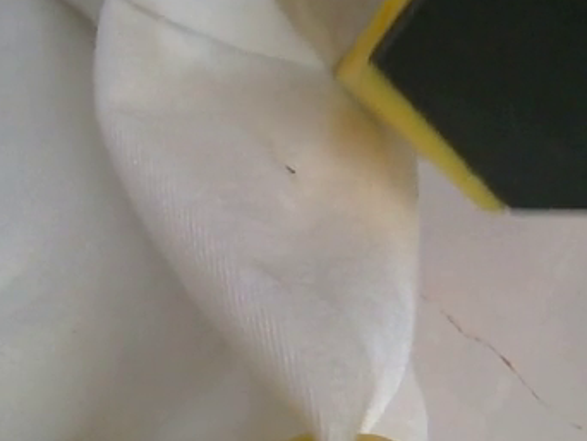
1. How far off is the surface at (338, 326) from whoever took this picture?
Approximately 10.4 cm
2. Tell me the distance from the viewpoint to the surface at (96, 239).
Approximately 11.9 cm
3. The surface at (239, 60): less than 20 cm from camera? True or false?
True
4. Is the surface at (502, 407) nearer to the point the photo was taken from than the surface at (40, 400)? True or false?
False
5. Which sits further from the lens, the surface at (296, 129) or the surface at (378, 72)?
The surface at (296, 129)
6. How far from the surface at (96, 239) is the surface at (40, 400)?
Approximately 2.9 cm
